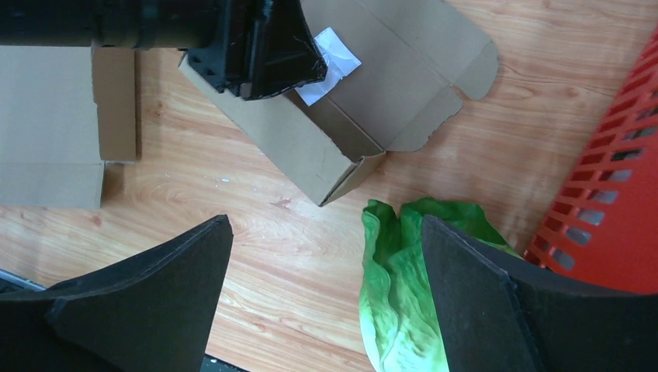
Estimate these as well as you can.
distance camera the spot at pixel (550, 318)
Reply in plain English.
Relative to the camera, the spot at pixel (550, 318) sits at a depth of 2.4 in.
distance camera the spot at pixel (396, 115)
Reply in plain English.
Relative to the camera, the spot at pixel (396, 115) sits at a depth of 13.1 in.
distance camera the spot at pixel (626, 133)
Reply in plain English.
Relative to the camera, the spot at pixel (626, 133) sits at a depth of 8.9 in.
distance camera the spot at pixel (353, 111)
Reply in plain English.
Relative to the camera, the spot at pixel (353, 111) sits at a depth of 13.5 in.
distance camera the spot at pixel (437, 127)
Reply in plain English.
Relative to the camera, the spot at pixel (437, 127) sits at a depth of 12.7 in.
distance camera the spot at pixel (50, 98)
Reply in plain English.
Relative to the camera, the spot at pixel (50, 98) sits at a depth of 17.4 in.
